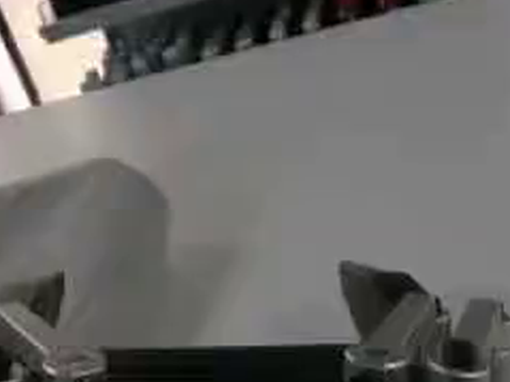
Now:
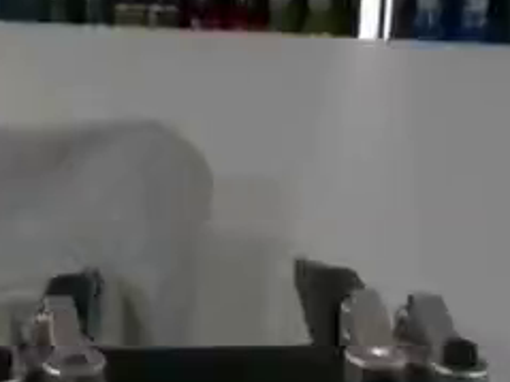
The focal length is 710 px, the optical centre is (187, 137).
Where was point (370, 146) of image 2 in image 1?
out of view
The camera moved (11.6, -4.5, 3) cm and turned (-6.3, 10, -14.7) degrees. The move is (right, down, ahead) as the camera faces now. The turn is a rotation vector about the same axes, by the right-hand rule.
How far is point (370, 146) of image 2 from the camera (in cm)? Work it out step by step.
In image 1: out of view, so can't triangulate
Depth by eye: about 37.3 cm
